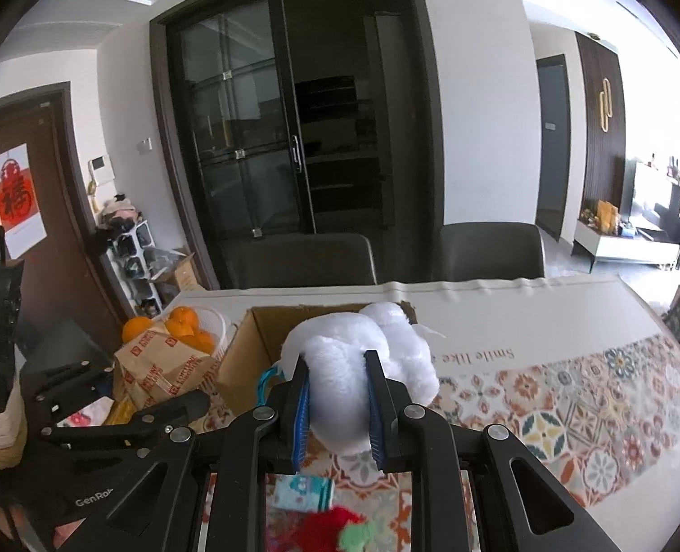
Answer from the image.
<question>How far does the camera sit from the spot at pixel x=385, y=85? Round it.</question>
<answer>The camera is 50 inches from the spot at pixel x=385, y=85.</answer>
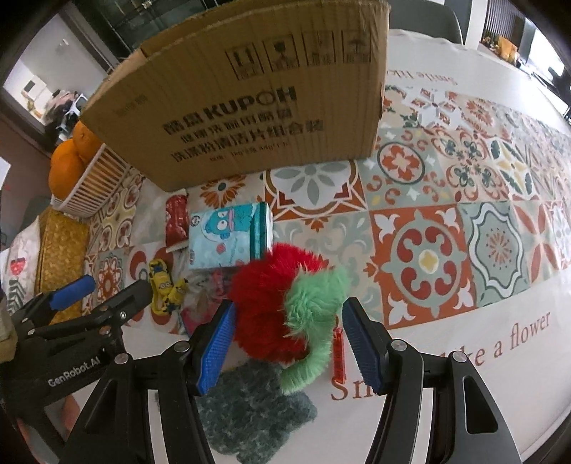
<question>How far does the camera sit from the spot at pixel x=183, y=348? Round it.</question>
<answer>The camera is 3 inches from the spot at pixel x=183, y=348.</answer>
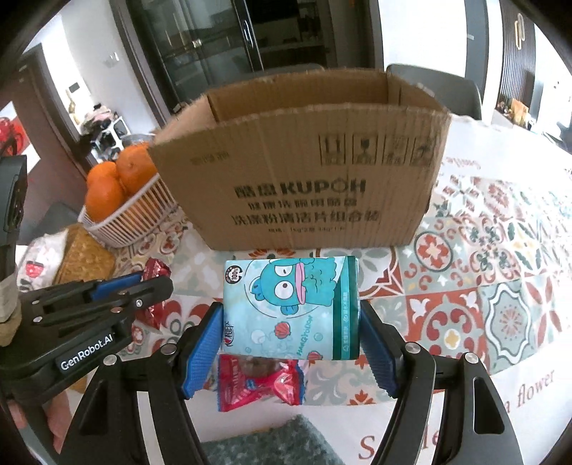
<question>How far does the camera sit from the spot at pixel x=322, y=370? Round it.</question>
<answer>The camera is 7 inches from the spot at pixel x=322, y=370.</answer>
